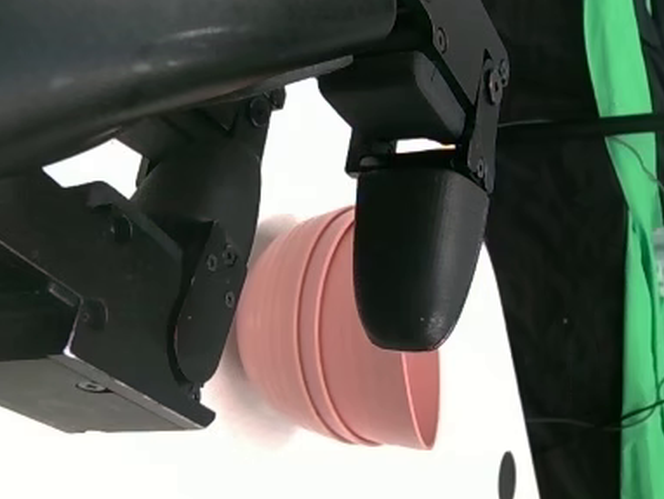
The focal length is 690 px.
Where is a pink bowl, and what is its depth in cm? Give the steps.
Pixel: (266, 310)
Opposite edges: (285, 415), (290, 232)
Apparent size = sqrt((290 - 285)^2 + (415 - 232)^2) = 183 px
Physical size: about 8.7 cm
Depth = focal length * physical size / apparent size = 690 * 8.7 / 183 = 32.8 cm
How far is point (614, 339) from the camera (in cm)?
100.8
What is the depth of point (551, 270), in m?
1.017
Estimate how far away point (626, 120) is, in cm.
94.9
